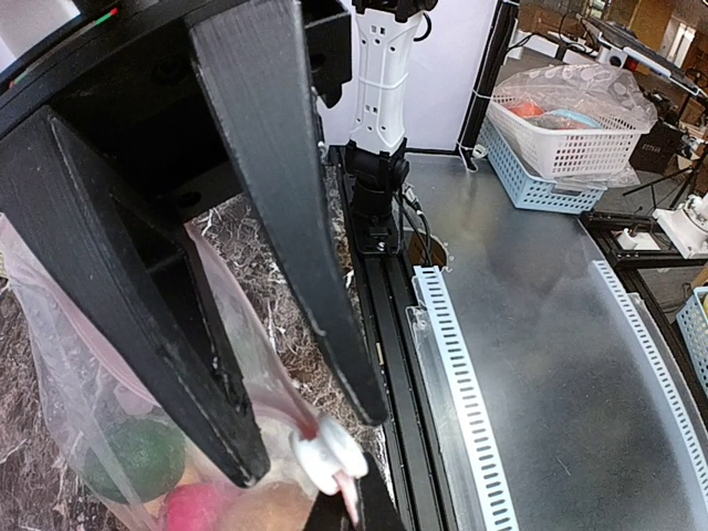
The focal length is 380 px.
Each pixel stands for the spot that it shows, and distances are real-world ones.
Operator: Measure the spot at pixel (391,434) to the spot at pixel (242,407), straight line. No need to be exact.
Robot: 14 inches
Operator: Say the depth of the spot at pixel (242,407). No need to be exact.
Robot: 3 inches
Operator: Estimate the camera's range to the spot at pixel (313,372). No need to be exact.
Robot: 17 inches
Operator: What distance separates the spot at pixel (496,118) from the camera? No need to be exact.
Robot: 27 inches
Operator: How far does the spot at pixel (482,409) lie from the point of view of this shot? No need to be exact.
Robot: 16 inches
